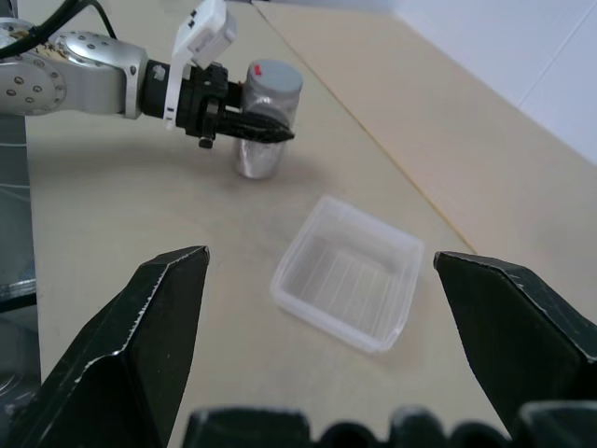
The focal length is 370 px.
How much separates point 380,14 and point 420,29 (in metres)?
0.119

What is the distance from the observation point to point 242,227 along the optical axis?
348 mm

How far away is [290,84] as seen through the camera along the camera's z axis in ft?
1.113

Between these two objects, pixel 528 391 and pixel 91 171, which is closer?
pixel 528 391

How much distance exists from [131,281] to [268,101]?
29.0cm

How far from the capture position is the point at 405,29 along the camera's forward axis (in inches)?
35.00

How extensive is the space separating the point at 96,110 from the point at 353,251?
0.266 meters

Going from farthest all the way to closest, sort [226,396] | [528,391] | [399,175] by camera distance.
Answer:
[399,175] → [226,396] → [528,391]

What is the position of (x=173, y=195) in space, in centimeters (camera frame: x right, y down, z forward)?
(-11.5, -2.7, 35.1)

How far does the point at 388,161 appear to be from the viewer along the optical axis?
18.96 inches

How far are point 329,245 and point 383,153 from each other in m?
0.197

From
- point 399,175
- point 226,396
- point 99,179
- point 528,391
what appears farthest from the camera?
point 399,175

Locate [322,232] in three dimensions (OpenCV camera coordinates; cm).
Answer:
(2.7, 0.8, 36.5)

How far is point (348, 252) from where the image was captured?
14.05 inches

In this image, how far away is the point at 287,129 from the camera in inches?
14.28

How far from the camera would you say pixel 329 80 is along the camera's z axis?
594 mm

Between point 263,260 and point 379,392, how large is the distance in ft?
0.460

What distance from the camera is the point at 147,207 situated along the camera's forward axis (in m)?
0.334

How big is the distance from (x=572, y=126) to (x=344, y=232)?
21.52 inches

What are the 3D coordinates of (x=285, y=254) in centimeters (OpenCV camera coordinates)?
(-0.8, 2.6, 32.6)

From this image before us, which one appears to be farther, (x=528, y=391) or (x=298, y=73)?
(x=298, y=73)

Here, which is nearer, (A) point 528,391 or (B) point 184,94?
(A) point 528,391

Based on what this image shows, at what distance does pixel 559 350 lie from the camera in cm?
6.0
